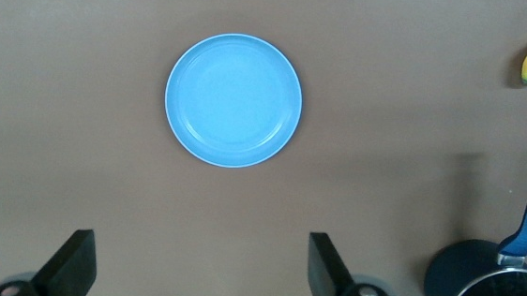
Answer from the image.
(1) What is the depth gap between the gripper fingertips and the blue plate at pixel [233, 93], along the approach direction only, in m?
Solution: Around 0.383 m to go.
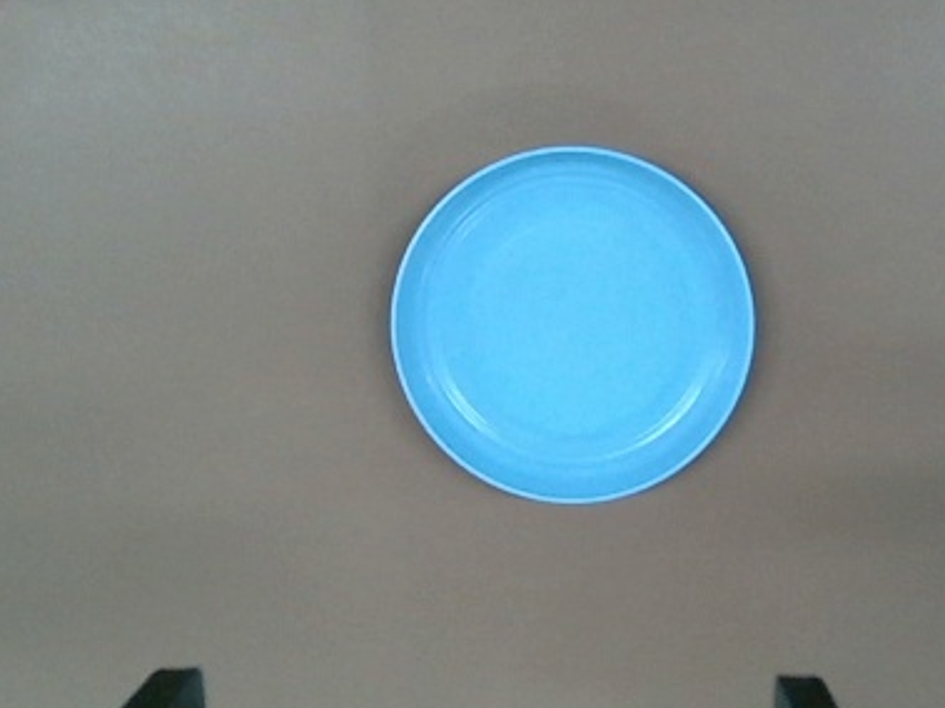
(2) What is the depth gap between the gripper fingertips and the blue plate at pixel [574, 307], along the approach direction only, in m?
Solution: Around 0.384 m to go.
